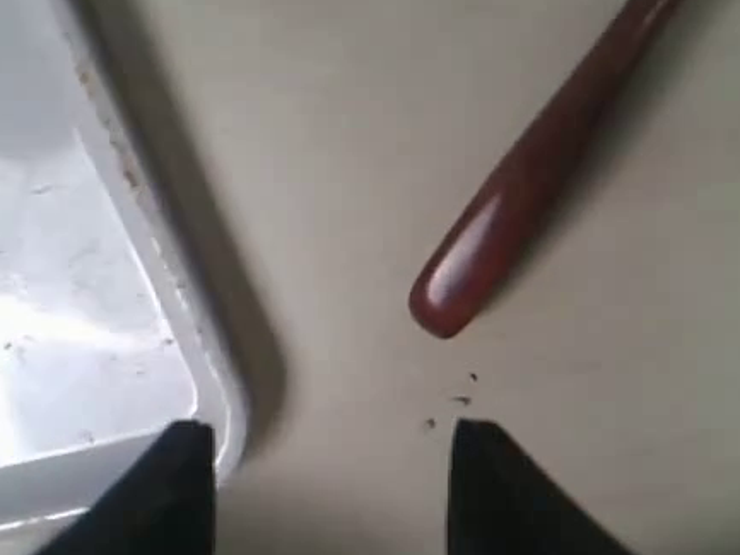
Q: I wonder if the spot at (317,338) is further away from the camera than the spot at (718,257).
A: Yes.
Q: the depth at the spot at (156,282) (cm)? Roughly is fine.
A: 21 centimetres.
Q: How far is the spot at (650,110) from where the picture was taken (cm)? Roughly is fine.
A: 17 centimetres.
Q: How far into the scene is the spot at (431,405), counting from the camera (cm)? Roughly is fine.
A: 20 centimetres.
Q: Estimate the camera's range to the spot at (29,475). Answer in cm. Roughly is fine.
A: 25 centimetres.
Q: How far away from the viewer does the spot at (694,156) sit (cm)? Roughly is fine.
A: 17 centimetres.
